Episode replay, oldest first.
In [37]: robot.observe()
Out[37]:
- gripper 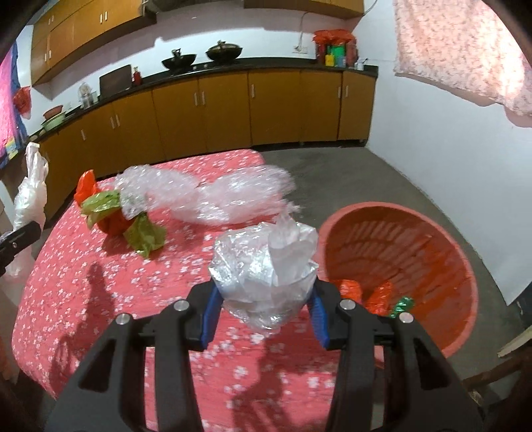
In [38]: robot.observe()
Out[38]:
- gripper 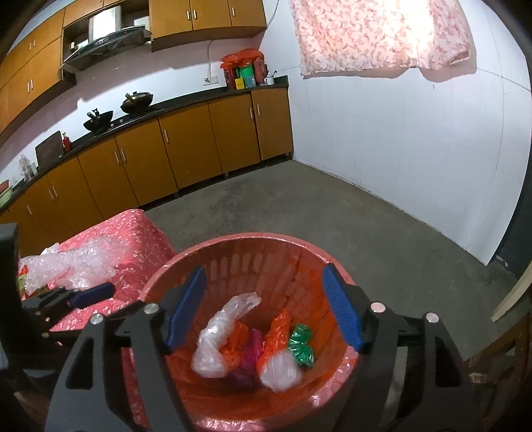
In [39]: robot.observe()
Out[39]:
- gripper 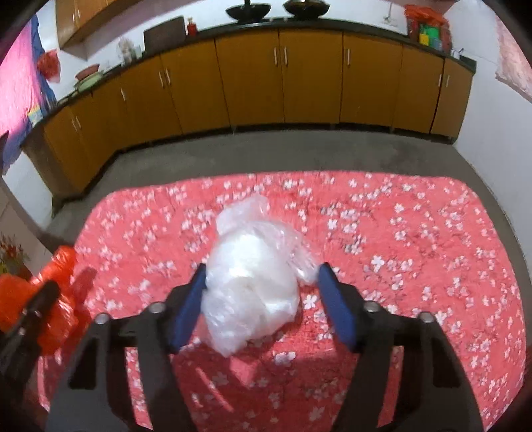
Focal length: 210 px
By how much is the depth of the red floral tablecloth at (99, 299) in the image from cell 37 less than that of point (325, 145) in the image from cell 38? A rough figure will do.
1350 millimeters.

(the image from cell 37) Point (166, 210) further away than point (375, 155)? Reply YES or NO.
NO.

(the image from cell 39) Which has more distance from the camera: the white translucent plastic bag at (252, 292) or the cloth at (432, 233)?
The cloth.

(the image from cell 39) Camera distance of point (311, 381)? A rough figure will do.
91 millimeters.

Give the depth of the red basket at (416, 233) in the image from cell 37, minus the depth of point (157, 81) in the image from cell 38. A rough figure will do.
-1198 millimeters.

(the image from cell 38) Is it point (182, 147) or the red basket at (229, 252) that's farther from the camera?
Point (182, 147).

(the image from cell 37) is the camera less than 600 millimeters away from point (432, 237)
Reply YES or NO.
YES.

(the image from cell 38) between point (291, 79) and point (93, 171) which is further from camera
Point (291, 79).

